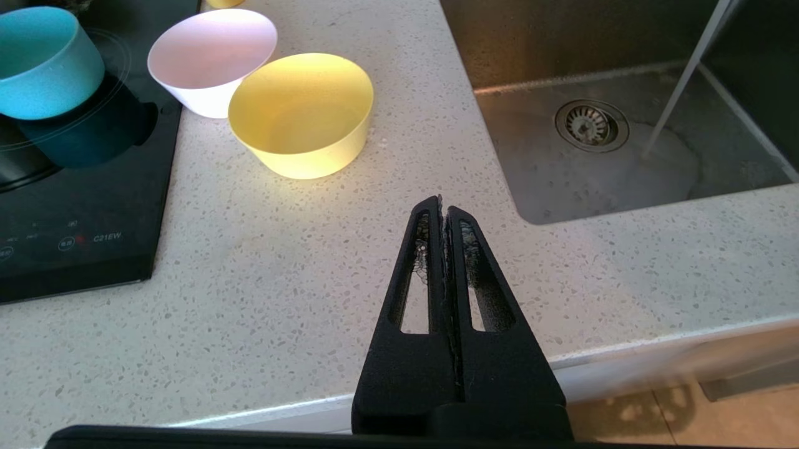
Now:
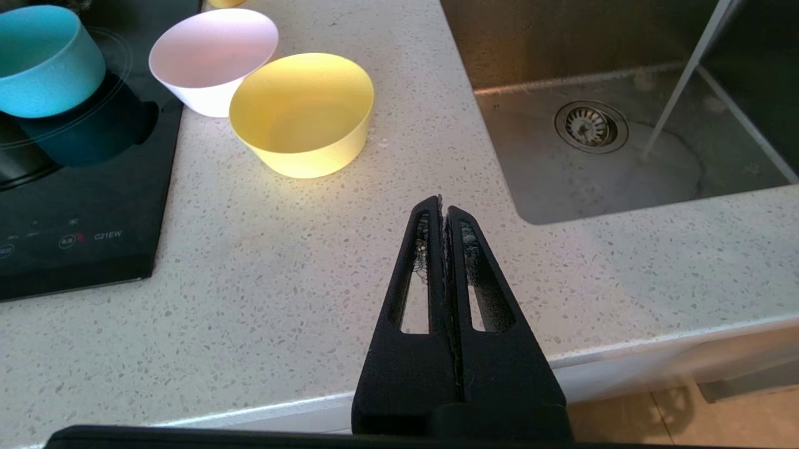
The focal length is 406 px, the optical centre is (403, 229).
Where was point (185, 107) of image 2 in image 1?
[184, 108]
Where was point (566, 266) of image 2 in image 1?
[567, 266]
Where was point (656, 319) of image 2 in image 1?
[658, 319]
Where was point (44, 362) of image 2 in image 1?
[44, 365]
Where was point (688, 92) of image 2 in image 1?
[689, 91]
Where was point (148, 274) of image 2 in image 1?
[148, 276]
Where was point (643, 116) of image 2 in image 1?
[644, 114]
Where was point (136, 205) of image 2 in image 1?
[135, 207]
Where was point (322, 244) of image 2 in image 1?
[322, 245]
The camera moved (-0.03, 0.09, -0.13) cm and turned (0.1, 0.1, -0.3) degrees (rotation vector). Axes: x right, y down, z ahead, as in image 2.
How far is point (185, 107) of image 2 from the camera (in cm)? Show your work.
Same point in image 1: (184, 108)
Lens distortion: small
Corrected for the turn = (184, 108) rotated by (-0.1, -0.1, 0.3) degrees = (184, 108)
Parallax in x = 184 - 185 = -1 px, too small to triangulate
Depth ≈ 40.6 cm
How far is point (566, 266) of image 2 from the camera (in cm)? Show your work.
Same point in image 1: (567, 266)
Lens distortion: small
Corrected for the turn = (567, 266) rotated by (-0.1, -0.1, 0.3) degrees = (566, 268)
Parallax in y = 268 - 266 = 2 px, too small to triangulate
Depth ≈ 30.0 cm
